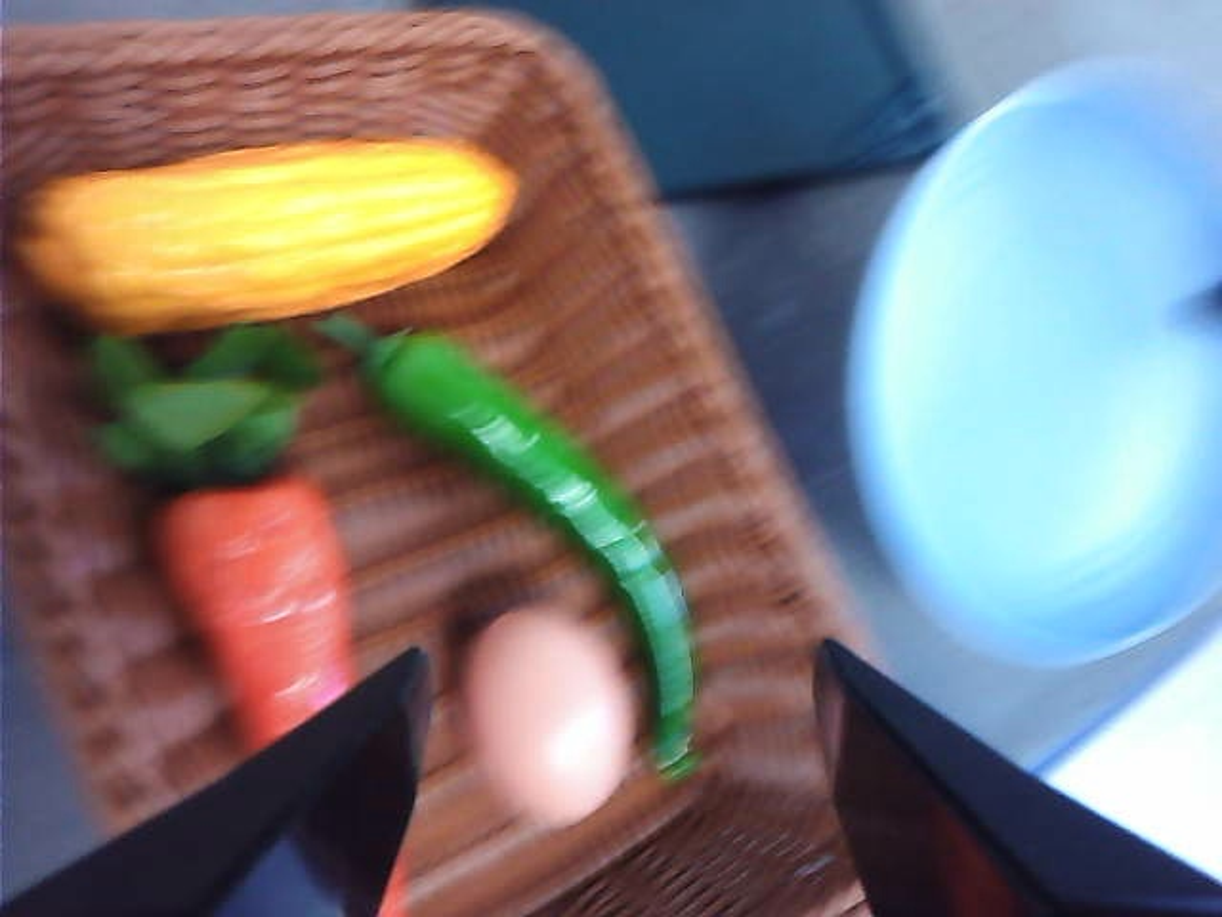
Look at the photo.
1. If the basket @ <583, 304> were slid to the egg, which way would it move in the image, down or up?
Down.
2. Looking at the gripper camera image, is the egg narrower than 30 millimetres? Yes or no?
No.
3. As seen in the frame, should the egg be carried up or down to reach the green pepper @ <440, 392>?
Up.
